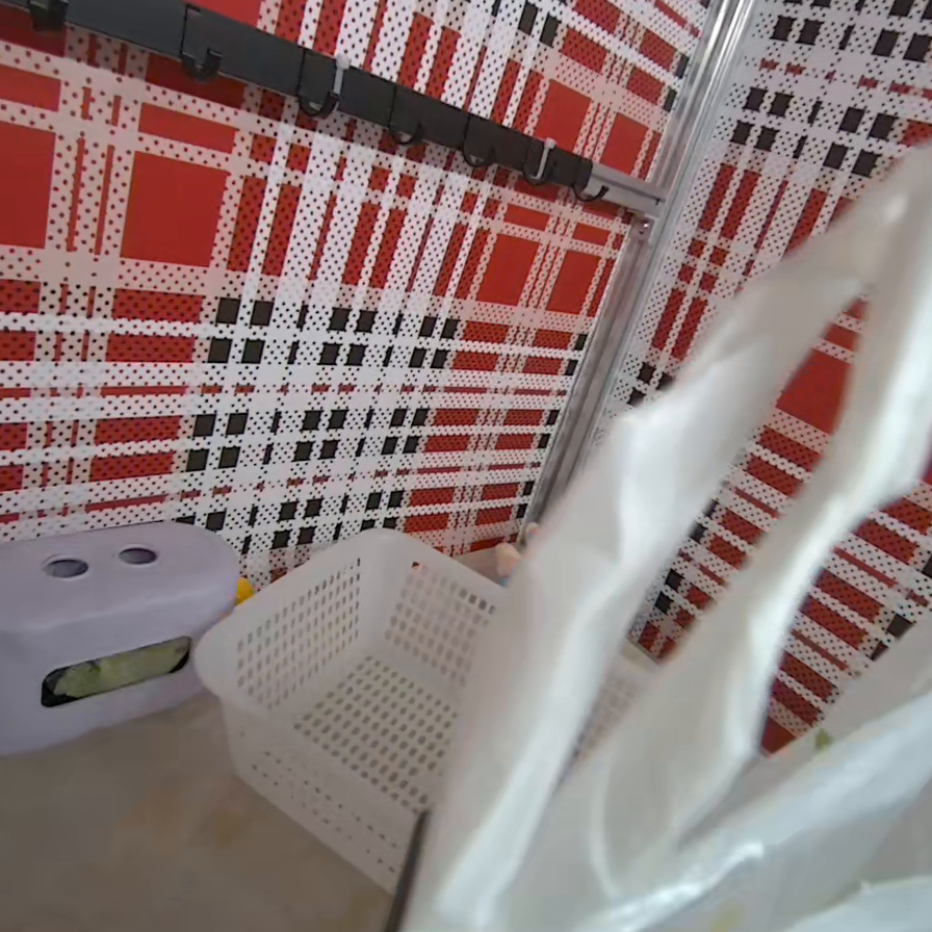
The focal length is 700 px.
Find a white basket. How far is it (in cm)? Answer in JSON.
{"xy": [337, 658], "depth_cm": 64.0}
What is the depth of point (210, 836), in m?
0.476
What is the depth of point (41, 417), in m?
0.520
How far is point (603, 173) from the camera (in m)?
0.734
